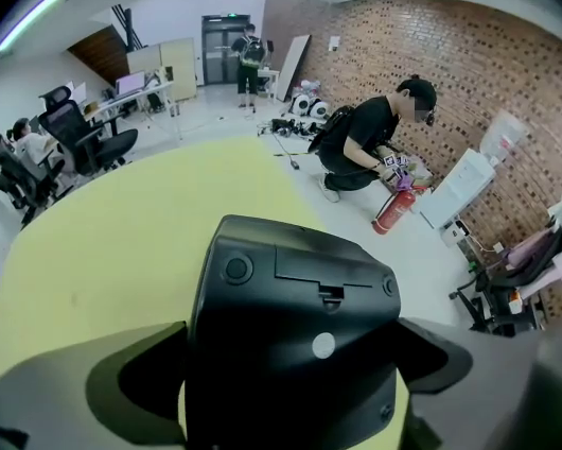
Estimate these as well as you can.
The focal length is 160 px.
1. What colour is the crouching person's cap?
Black
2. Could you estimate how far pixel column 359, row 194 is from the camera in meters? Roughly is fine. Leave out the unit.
1.5
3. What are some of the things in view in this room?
There are office chairs, a desk, a fire extinguisher, a water dispenser, a brick wall, several people and a black device up close.
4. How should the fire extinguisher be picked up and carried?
Hold it upright by its top handle and avoid squeezing the lever.
